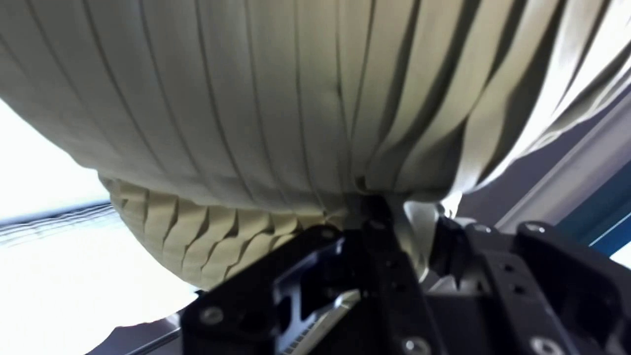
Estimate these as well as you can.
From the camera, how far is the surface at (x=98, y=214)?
Approximately 705 millimeters.
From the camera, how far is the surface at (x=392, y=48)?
Approximately 100 millimeters.
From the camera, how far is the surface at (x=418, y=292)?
Approximately 87 millimeters.
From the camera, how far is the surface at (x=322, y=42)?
Approximately 102 millimeters.
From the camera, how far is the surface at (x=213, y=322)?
Approximately 83 millimeters.
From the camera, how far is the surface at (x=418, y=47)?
Approximately 98 millimeters.
